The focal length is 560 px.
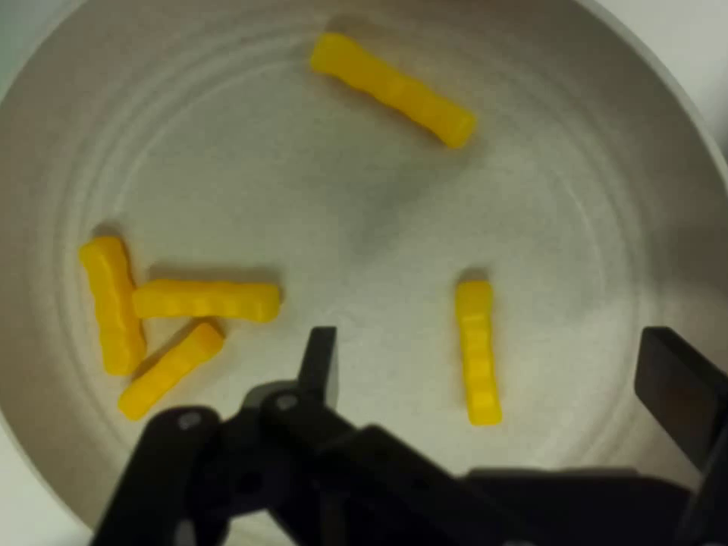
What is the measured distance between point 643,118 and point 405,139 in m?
0.070

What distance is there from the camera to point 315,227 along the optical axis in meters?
0.197

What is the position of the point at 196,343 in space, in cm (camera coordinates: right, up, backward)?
(-6.2, -2.6, -20.8)

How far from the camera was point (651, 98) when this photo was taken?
5.58 inches

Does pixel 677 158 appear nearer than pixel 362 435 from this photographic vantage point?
No

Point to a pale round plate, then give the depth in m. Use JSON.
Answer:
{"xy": [230, 160], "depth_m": 0.193}

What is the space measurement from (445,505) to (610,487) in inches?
1.26

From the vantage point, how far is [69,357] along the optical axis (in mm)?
223

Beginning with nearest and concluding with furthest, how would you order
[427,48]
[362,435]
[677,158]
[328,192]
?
[362,435]
[677,158]
[427,48]
[328,192]

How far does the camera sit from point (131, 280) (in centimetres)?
21.2

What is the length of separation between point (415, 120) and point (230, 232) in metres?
0.078

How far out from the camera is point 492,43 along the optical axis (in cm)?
16.1

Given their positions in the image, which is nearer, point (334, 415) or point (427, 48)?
point (334, 415)

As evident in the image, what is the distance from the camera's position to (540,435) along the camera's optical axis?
0.684ft

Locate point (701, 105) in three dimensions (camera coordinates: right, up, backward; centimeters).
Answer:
(10.4, 5.2, -16.9)

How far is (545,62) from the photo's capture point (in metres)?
0.158

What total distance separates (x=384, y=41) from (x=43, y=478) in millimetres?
201

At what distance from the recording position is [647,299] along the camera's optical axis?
0.583ft
